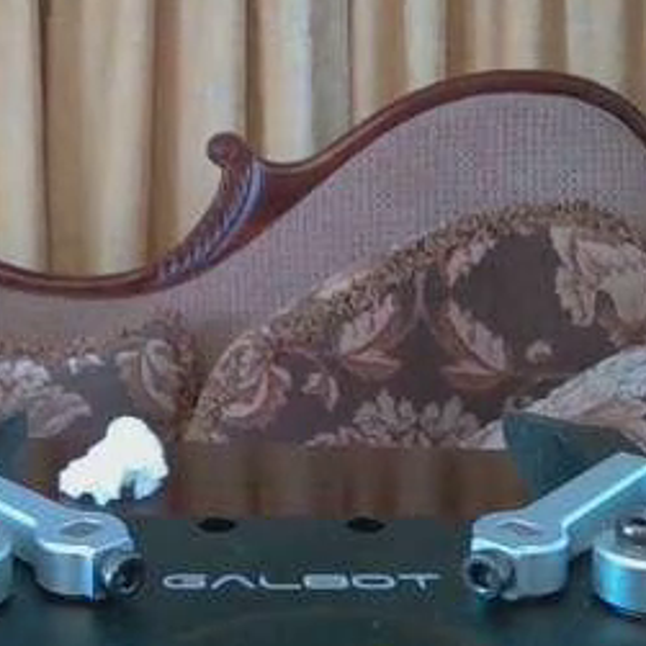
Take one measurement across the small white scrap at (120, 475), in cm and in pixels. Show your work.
Actual size ≈ 4.0 cm
Opposite edges: (94, 449), (143, 498)
Size in pixels = √((143 - 94)² + (498 - 449)²) = 69 px
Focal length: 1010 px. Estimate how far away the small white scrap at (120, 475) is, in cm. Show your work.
Depth = focal length · actual size / size in pixels = 1010 · 4.0 / 69 = 58.6 cm
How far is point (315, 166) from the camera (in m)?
1.849
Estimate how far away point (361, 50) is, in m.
2.349
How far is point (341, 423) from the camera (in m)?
1.506
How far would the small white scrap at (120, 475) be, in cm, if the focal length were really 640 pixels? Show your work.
Depth = focal length · actual size / size in pixels = 640 · 4.0 / 69 = 37.1 cm
